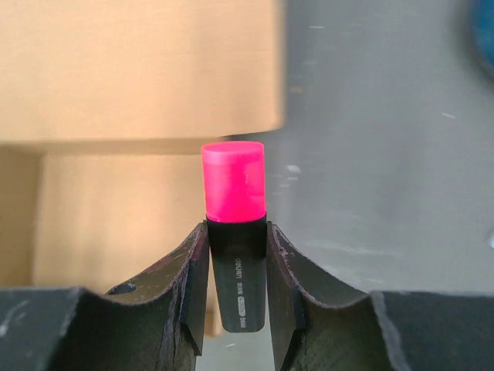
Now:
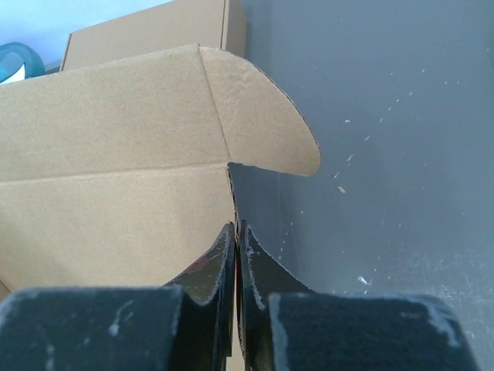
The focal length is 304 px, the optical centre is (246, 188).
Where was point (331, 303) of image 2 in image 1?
on the gripper
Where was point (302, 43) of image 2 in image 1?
out of view
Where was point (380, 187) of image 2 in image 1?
[319, 94]
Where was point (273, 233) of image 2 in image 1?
hidden
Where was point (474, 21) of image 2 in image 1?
out of view
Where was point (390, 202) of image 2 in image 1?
[323, 108]
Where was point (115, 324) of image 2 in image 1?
on the gripper
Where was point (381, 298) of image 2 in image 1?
on the gripper
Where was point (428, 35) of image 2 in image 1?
out of view
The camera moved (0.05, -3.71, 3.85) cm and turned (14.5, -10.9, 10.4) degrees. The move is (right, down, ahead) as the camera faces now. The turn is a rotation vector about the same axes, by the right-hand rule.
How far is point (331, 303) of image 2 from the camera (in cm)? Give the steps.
Same point in image 1: it moves with the camera, so can't triangulate
Depth by eye ≈ 3.3 cm
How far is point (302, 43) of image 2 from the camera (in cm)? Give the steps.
Same point in image 1: out of view, so can't triangulate
Depth by eye ≈ 37.1 cm
